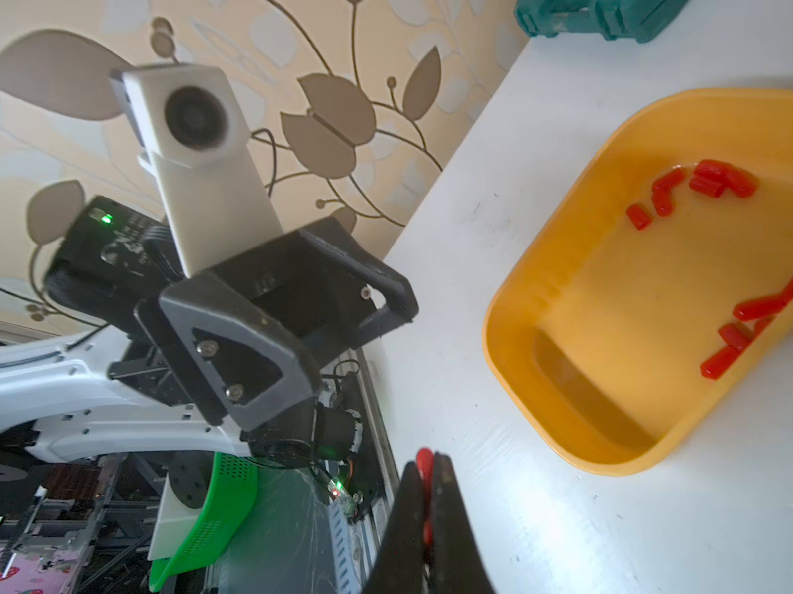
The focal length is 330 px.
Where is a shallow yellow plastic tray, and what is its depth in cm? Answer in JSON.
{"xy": [610, 308], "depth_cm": 28.5}
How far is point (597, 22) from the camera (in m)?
0.385
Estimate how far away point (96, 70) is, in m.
0.434
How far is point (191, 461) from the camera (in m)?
0.652
